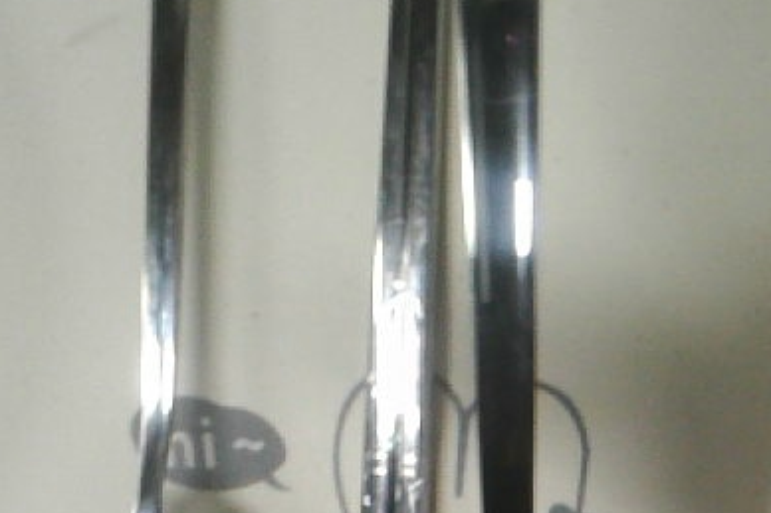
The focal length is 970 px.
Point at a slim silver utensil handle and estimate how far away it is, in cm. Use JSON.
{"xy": [397, 496], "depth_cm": 18.2}
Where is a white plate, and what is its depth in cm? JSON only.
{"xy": [728, 62], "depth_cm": 15.3}
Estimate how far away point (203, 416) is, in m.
0.189
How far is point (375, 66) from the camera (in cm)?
16.6
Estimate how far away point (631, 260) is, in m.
0.163
